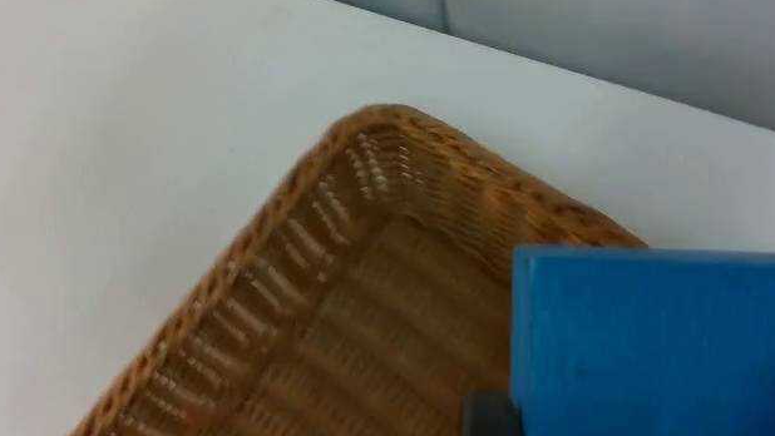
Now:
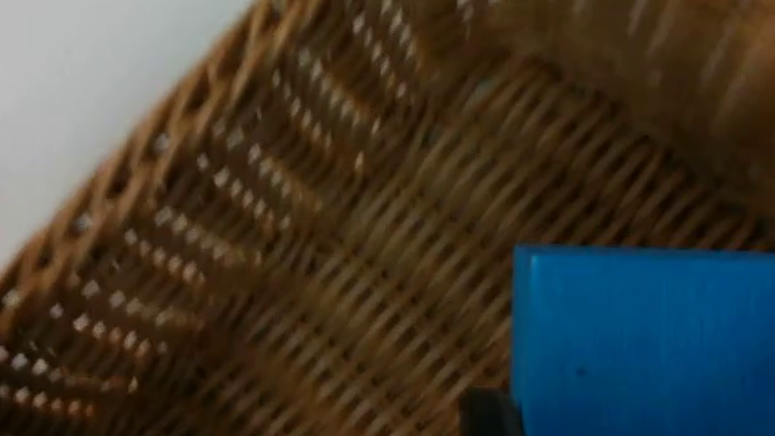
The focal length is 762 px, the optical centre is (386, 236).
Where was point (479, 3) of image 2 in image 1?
[373, 191]
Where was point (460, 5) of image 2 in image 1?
[363, 192]
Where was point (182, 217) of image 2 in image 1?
[237, 304]
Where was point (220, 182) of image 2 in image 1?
[255, 285]
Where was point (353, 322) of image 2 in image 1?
[325, 359]
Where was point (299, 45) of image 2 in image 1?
[289, 217]
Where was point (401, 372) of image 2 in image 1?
[354, 380]
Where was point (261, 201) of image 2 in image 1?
[273, 296]
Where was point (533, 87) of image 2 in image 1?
[407, 230]
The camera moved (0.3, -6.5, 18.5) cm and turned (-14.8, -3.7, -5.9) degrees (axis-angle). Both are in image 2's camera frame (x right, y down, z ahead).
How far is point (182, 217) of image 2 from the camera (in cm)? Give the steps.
Same point in image 1: (237, 304)
Lens distortion: small
With the camera's turn undone = (237, 304) rotated by (14.8, 3.7, 5.9) degrees = (290, 93)
Disparity in y = 93 − 217 = -124 px
Pixels from centre = 93 − 236 = -143 px
Depth = (focal length × move down − pixels from centre × move ahead) ÷ disparity = (762 × (-6.5) − (-143) × 18.5) ÷ (-124) = (-4953 − (-2645.5)) ÷ (-124) = -2307.5 ÷ (-124) = 18.6 cm
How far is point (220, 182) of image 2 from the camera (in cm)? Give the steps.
Same point in image 1: (255, 285)
Lens distortion: small
With the camera's turn undone = (255, 285) rotated by (14.8, 3.7, 5.9) degrees = (309, 75)
Disparity in y = 75 − 182 = -107 px
Pixels from centre = 75 − 236 = -161 px
Depth = (focal length × move down − pixels from centre × move ahead) ÷ disparity = (762 × (-6.5) − (-161) × 18.5) ÷ (-107) = (-4953 − (-2978.5)) ÷ (-107) = -1974.5 ÷ (-107) = 18.5 cm
